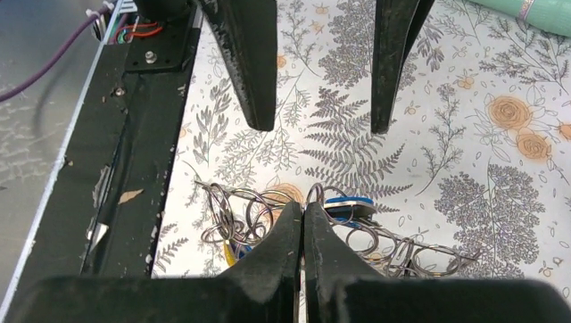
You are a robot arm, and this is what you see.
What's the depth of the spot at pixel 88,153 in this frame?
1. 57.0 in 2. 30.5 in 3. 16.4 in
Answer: 3
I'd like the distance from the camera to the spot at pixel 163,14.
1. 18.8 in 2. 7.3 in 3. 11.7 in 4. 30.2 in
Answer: 1
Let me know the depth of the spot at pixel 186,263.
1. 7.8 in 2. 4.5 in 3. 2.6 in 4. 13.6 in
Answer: 4
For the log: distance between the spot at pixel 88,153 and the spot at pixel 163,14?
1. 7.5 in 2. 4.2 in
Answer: 1
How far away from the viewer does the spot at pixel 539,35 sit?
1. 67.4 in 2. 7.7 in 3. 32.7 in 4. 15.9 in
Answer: 4
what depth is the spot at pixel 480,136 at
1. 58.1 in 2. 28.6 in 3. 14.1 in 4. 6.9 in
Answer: 3
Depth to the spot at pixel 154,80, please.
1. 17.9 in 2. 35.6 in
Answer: 1
